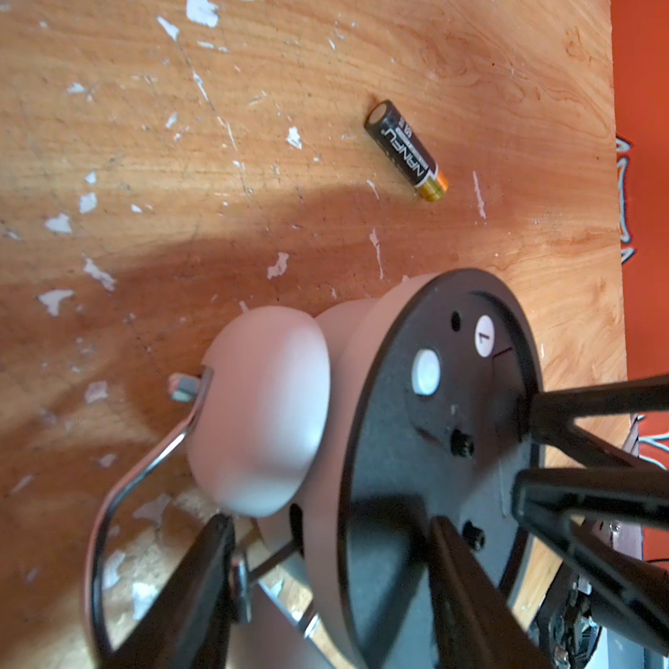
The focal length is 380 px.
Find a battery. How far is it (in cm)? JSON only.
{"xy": [387, 126], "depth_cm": 15.4}
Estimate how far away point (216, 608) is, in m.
0.084
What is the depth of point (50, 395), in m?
0.087
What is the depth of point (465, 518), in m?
0.117
